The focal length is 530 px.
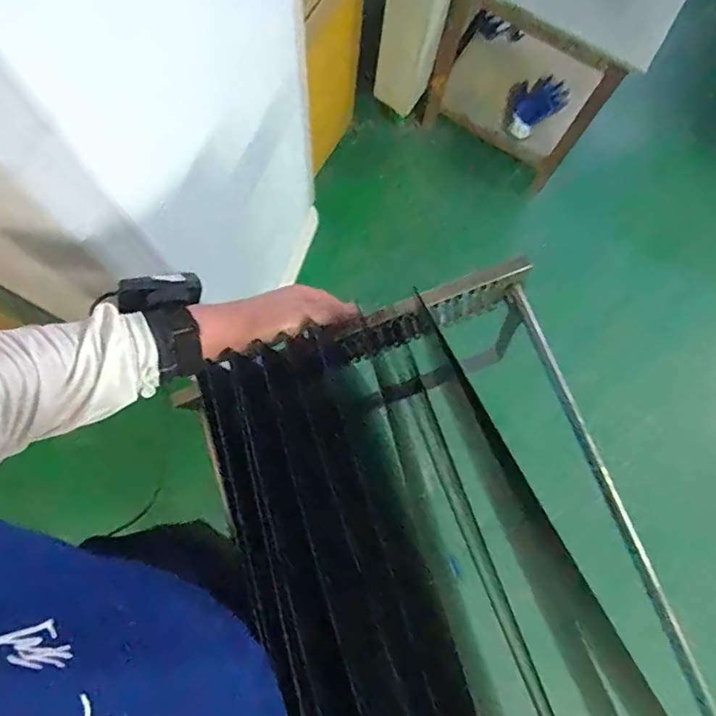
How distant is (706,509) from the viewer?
195.3cm

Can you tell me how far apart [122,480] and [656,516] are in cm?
201.9

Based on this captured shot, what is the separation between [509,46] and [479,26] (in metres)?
0.102

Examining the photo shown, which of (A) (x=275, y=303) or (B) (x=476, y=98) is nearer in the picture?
(A) (x=275, y=303)

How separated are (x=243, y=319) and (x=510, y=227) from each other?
134.8 cm

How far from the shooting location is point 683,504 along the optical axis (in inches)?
79.13

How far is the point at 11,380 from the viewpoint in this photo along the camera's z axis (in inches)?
14.53

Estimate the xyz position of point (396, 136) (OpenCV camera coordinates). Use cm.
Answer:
(11.2, -65.1, 156.5)

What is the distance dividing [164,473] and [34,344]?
360mm

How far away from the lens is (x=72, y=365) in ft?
1.289

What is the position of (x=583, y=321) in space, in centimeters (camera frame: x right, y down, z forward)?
(86.8, -14.1, 204.8)

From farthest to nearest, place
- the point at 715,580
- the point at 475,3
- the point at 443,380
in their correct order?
the point at 715,580, the point at 475,3, the point at 443,380

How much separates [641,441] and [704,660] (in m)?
0.838

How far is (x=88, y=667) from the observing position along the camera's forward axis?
0.709ft

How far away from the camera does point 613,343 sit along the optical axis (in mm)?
1950

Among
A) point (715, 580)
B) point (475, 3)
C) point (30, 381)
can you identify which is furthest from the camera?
point (715, 580)

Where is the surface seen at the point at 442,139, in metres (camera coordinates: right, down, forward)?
(0.247, -0.640, 1.559)

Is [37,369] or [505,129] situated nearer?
[37,369]

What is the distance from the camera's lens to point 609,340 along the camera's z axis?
1956mm

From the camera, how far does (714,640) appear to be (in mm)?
1672

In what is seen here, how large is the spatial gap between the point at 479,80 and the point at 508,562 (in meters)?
1.332

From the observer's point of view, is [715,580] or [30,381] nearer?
[30,381]

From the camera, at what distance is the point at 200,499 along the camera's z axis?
0.707 metres
